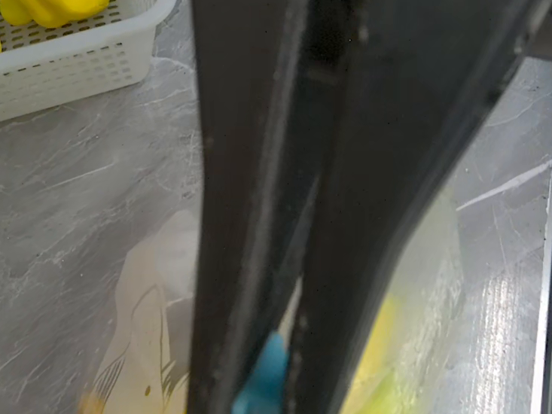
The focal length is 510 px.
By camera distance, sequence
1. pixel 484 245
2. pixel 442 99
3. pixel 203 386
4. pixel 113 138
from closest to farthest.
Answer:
1. pixel 442 99
2. pixel 203 386
3. pixel 484 245
4. pixel 113 138

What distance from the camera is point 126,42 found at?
37.8 cm

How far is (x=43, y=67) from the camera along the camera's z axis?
369mm

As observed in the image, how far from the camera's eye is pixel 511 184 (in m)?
0.432

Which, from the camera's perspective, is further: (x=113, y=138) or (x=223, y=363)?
(x=113, y=138)

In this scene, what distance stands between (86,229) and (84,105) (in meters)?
0.115

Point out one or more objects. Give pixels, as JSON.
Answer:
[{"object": "zip-top bag", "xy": [144, 381]}]

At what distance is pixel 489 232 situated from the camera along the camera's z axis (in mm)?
413

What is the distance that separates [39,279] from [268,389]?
350mm

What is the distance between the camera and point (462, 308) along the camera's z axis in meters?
0.387

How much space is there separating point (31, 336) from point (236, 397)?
33.9 cm

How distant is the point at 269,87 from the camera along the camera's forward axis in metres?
0.060

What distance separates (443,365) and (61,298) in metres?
0.276

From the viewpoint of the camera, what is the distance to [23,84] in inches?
15.05

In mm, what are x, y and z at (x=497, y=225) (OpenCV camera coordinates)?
(175, 12, 416)

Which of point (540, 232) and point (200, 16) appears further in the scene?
point (540, 232)

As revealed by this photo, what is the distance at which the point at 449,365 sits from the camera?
14.64 inches

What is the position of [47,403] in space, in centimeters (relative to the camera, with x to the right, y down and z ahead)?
(-15.3, 12.0, 35.1)
